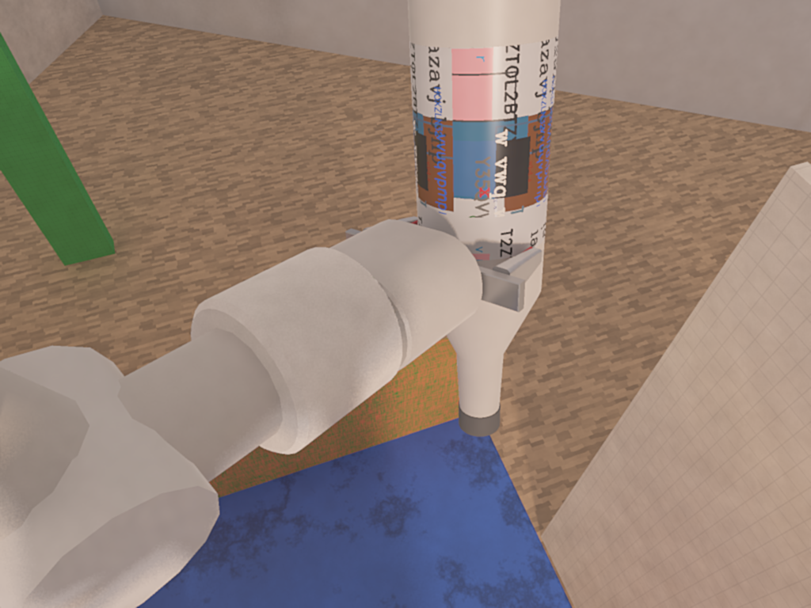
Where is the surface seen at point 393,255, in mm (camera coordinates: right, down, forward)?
(-6, -23, 293)

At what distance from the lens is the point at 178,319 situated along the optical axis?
191.8 cm

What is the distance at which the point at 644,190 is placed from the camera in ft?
7.547

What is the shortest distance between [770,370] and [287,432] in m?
0.611

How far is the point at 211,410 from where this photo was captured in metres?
0.219

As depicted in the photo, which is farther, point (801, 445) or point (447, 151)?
point (801, 445)

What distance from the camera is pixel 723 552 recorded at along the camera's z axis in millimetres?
836

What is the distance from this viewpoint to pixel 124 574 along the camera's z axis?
7.71 inches

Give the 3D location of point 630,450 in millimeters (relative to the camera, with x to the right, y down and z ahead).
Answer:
(367, 239, 1000)

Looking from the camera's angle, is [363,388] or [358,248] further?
[358,248]

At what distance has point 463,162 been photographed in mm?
314

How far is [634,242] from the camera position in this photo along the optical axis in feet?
7.030

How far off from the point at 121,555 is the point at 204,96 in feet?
8.874

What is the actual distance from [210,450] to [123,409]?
0.033 m

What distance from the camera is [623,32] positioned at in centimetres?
240.1

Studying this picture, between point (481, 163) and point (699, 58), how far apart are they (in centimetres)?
253.1

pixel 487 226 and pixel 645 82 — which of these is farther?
pixel 645 82
